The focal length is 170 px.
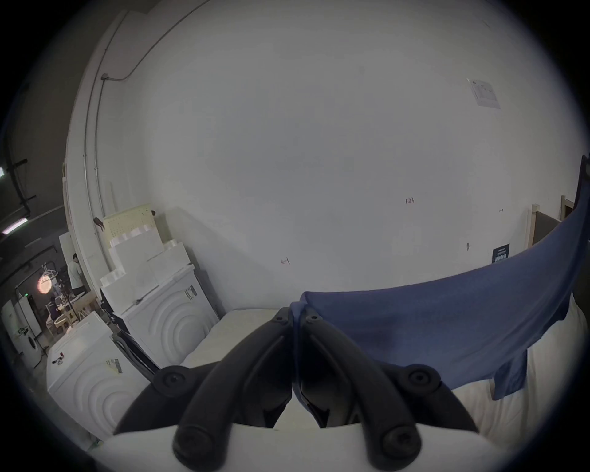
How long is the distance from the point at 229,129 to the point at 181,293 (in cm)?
95.0

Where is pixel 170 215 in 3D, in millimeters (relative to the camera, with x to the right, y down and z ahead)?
(-915, -156, 1072)

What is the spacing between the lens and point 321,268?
86.4 centimetres

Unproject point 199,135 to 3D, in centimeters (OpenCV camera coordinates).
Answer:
(-56.0, -59.2, 81.1)

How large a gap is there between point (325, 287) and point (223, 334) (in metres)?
0.603

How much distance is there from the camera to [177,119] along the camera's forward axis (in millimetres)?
811

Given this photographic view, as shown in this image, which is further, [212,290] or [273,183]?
[212,290]

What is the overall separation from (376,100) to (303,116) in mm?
330

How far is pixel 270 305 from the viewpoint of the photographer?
1.050 m

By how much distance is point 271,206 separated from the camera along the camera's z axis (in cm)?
83.2

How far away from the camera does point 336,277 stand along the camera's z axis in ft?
2.809

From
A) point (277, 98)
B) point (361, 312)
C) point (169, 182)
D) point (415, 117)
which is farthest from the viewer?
point (169, 182)

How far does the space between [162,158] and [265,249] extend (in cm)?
102.1

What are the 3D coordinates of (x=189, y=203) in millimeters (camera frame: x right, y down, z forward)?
(-676, -211, 980)

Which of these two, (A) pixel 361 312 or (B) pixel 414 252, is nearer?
(A) pixel 361 312

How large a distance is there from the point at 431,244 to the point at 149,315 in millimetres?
1422

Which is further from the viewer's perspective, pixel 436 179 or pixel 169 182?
pixel 169 182

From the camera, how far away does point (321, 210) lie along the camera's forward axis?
773 millimetres

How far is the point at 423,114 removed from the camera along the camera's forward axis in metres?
0.492

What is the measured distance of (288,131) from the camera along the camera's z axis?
0.692 metres

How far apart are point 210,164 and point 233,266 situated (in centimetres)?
62.0

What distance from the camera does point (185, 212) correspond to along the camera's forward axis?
1.017 metres

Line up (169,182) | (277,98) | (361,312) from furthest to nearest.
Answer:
(169,182) > (277,98) > (361,312)
